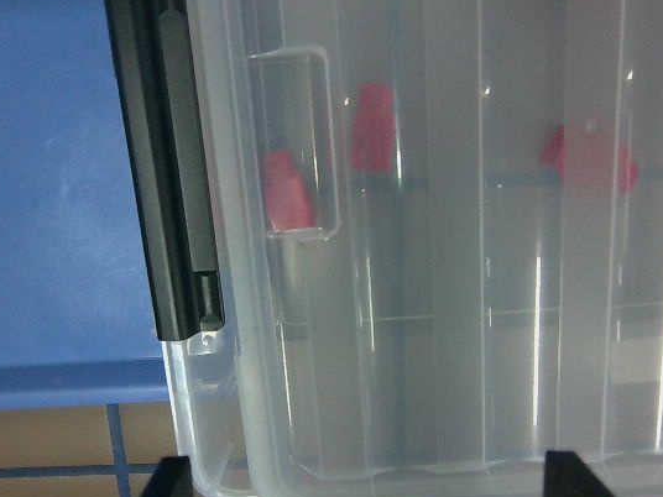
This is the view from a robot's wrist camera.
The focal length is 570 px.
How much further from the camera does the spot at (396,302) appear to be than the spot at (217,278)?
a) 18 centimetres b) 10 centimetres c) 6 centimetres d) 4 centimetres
a
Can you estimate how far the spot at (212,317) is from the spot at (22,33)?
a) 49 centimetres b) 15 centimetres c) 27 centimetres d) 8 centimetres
c
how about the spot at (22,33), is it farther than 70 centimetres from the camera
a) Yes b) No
b
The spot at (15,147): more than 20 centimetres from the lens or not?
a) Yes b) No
a
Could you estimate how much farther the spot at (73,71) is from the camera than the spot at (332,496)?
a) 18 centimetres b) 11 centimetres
b
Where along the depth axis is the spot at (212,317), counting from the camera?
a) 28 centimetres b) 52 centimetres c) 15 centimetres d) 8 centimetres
a
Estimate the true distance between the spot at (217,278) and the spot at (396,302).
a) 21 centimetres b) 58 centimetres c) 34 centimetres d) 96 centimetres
a
